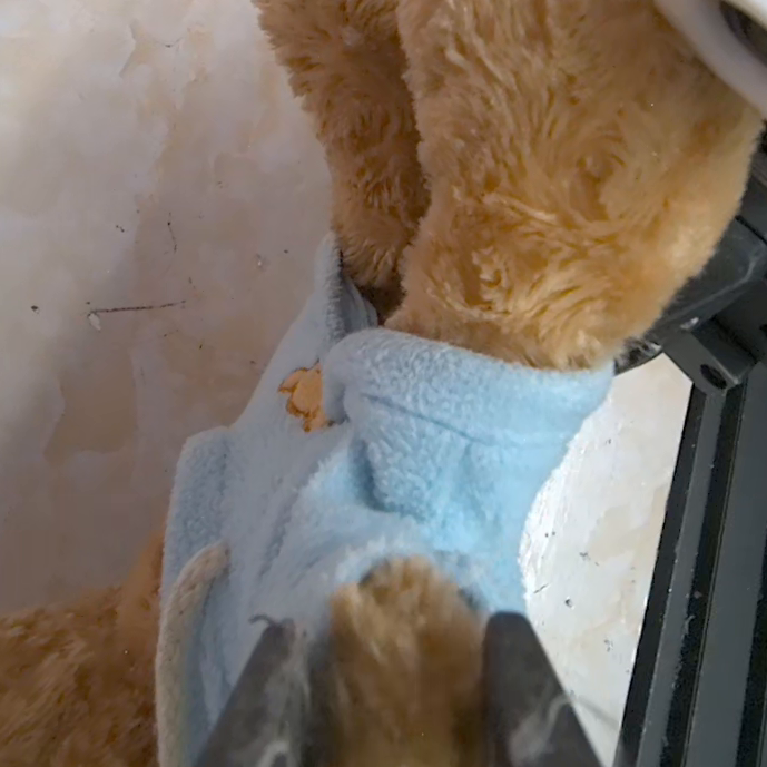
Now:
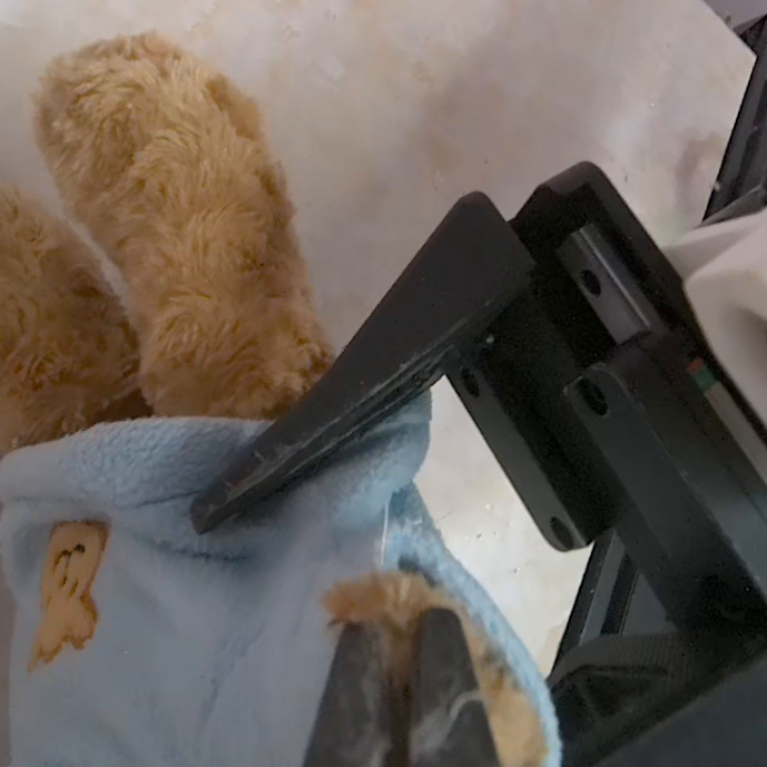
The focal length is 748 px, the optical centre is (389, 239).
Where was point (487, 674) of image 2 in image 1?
moved
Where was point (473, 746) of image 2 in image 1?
on the gripper
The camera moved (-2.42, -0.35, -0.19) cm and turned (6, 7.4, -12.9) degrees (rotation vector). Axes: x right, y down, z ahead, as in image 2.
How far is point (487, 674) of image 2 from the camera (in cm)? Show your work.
Same point in image 1: it moved, so can't triangulate
Depth ≈ 9.7 cm
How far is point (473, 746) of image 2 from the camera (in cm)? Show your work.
Same point in image 1: it moves with the camera, so can't triangulate
Depth ≈ 7.0 cm
